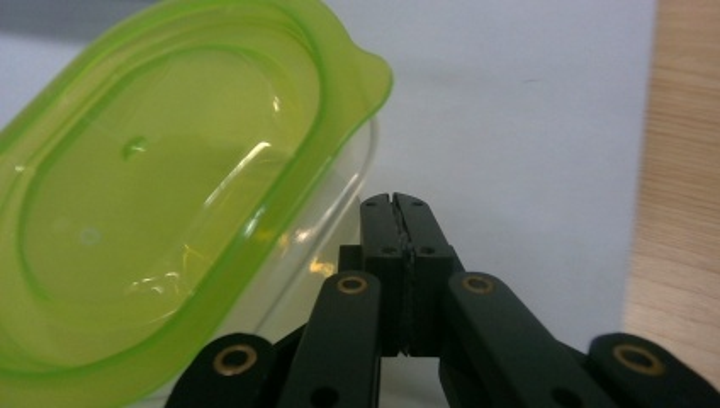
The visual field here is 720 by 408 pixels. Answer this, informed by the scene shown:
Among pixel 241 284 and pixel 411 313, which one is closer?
pixel 411 313

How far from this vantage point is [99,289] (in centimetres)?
14.0

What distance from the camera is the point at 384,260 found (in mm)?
78

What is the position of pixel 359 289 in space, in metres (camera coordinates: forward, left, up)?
(0.071, 0.000, -0.017)

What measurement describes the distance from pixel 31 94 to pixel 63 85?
0.027m

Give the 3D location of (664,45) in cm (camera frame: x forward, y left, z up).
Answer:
(15.7, -13.1, 6.8)

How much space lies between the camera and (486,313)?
0.063 meters

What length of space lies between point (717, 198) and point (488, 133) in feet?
0.266

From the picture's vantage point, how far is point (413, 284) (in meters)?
0.077

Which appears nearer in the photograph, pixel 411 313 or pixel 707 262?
pixel 411 313

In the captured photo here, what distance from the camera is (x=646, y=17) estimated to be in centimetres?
15.3

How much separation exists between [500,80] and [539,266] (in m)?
0.078

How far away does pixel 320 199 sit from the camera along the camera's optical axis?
0.135m

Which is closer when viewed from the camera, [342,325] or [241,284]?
[342,325]

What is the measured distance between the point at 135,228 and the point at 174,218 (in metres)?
0.018

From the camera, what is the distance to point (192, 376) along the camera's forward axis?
0.175 feet

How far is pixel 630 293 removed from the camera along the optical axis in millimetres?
120

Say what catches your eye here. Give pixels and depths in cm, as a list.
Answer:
- lime-green lid (168, 211): 15.5 cm
